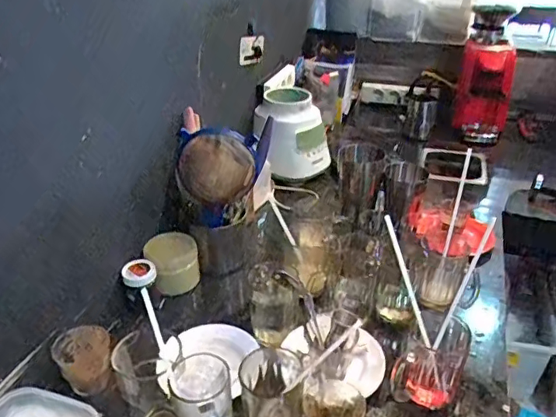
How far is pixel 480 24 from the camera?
1.253 m

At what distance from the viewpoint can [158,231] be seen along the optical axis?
2.987ft

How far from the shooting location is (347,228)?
943 millimetres

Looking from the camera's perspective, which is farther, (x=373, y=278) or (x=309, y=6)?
(x=309, y=6)

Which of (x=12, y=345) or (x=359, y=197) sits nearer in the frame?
(x=12, y=345)

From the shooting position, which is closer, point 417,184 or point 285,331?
point 285,331

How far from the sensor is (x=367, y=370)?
73.6 cm

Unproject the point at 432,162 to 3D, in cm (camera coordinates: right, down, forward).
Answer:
(39.9, -11.9, 133.4)

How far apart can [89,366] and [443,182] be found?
91.4 centimetres

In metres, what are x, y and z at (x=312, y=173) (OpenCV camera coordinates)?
(0.081, -0.082, 1.230)

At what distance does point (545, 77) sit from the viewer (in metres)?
1.608

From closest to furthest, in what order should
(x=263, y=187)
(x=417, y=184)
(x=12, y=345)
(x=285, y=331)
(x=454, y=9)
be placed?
(x=12, y=345) → (x=285, y=331) → (x=417, y=184) → (x=263, y=187) → (x=454, y=9)

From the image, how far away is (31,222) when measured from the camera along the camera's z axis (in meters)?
0.738

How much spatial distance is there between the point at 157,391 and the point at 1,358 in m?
0.204

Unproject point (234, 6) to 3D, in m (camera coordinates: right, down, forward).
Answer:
(-0.088, -0.409, 1.049)

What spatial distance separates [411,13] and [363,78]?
241 mm

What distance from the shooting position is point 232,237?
3.029 ft

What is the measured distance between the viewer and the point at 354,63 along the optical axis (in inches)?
61.25

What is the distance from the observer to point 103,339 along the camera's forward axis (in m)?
0.739

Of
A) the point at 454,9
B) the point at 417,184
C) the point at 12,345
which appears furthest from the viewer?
the point at 454,9

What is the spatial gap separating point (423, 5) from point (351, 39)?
0.743 ft

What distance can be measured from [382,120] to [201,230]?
0.866 metres

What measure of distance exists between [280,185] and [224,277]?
29.9cm
